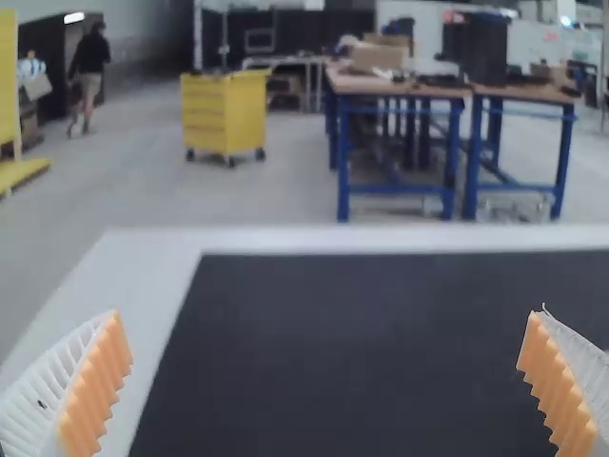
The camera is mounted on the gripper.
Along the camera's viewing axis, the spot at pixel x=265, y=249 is 102.4 centimeters out.
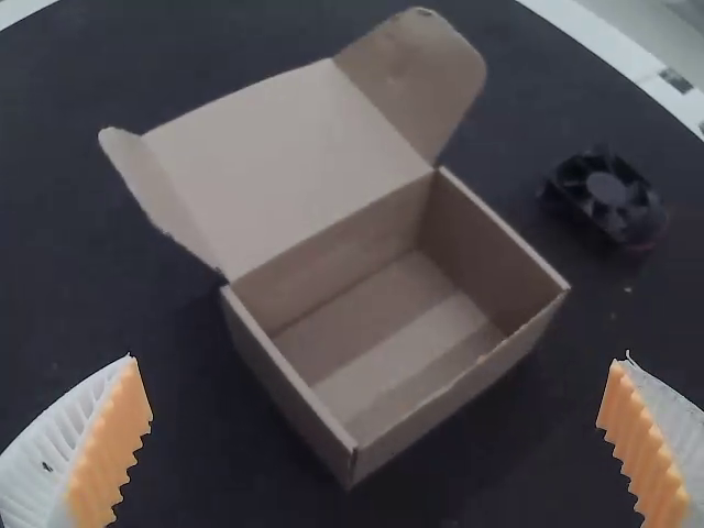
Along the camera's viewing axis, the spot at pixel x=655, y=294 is 48.4 centimeters out.
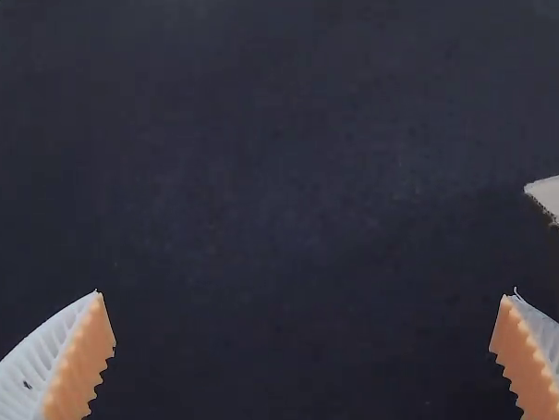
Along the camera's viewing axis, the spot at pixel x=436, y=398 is 24.9 centimeters out.
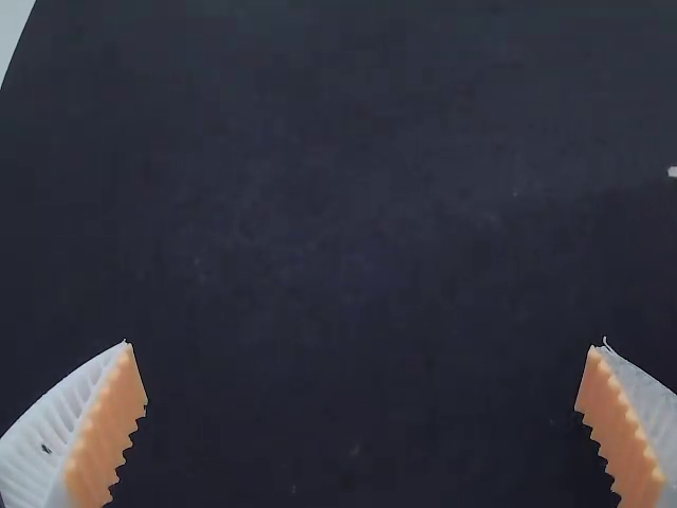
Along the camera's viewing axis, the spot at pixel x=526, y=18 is 38.9 centimeters out.
